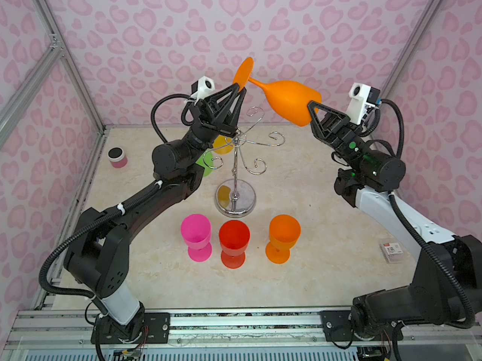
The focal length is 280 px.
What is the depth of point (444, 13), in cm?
85.7
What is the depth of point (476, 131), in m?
0.768
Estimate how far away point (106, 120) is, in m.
1.240
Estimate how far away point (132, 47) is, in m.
0.987
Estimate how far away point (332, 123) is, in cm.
57.1
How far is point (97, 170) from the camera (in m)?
1.099
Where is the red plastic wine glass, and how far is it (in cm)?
(234, 237), 78.5 cm
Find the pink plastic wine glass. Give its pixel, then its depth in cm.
(196, 230), 79.3 cm
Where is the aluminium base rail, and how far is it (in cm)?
(301, 333), 74.1 cm
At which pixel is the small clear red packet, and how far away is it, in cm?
(393, 252), 85.0 cm
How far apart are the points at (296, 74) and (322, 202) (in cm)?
48.2
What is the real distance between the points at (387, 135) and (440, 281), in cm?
85.3
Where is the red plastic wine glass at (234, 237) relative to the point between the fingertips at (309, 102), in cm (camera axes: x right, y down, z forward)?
-13.9, 33.8, 22.2
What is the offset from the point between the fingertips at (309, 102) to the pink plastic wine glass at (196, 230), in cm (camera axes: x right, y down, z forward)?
-24.5, 32.0, 23.0
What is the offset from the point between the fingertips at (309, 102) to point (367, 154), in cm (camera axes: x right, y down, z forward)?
12.1, 10.3, 0.8
